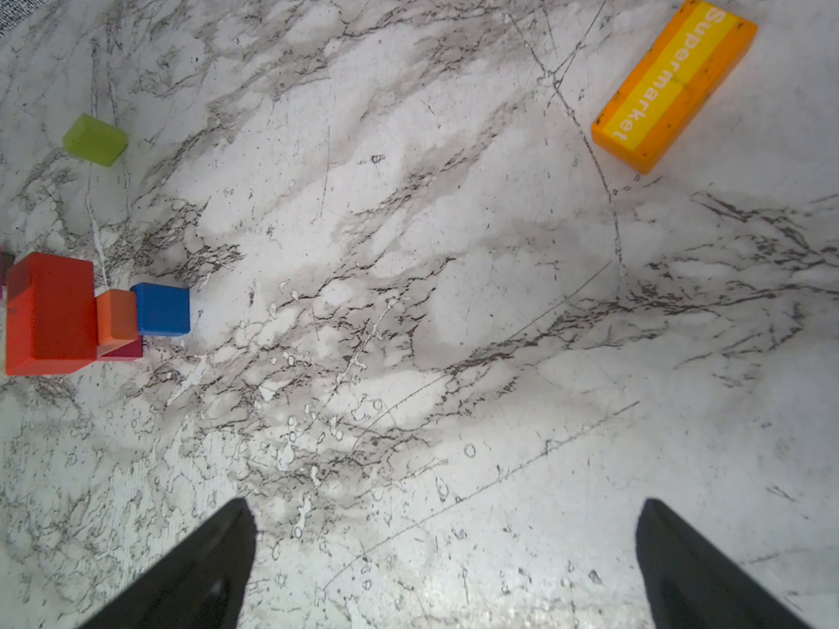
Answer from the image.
One statement says the orange block @ (x=704, y=42) is right of the image centre; another says it is left. Which should be rejected, the second or the first?
the second

The arm sets a ruler down so it separates the orange block @ (x=704, y=42) from the blue block @ (x=164, y=301). Which side of the ruler is the blue block @ (x=164, y=301) on in the image, right or left?
left

From the camera's point of view, which way should the gripper move to get away from the blue block @ (x=164, y=301), left or right?
right

For a person standing where the camera is and facing the same way, which hand, right or left, is farther from the tall red block @ (x=50, y=284)?
right

Which of the tall red block @ (x=50, y=284) or the orange block @ (x=704, y=42) has the larger y coordinate if y increases upward in the image?
the orange block

Compared with the left side of the image, does the right side show less or more of the tall red block @ (x=50, y=284)?
less

